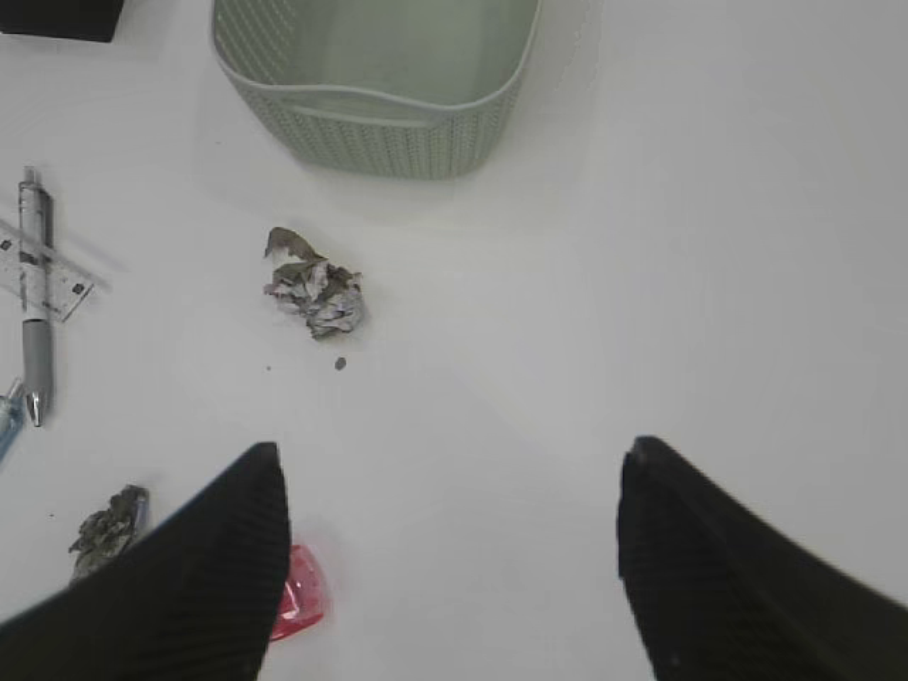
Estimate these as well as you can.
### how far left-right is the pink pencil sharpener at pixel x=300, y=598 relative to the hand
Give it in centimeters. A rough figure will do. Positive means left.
7

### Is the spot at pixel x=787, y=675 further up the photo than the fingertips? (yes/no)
no

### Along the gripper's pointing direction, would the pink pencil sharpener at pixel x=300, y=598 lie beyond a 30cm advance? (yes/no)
no

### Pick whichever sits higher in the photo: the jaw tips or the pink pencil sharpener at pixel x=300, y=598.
the jaw tips

